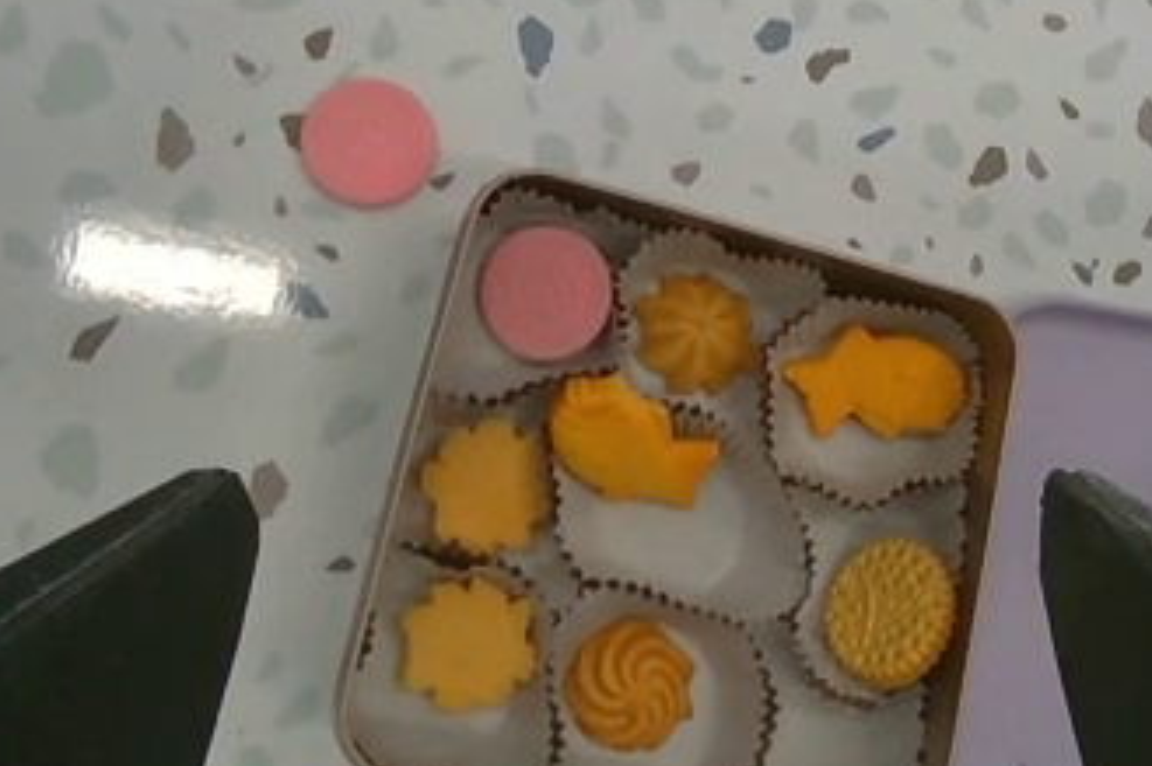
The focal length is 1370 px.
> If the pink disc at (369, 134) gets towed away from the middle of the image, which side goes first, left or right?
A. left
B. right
A
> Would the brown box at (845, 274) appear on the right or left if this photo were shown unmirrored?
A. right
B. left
A
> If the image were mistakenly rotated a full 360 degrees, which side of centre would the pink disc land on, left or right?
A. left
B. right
A
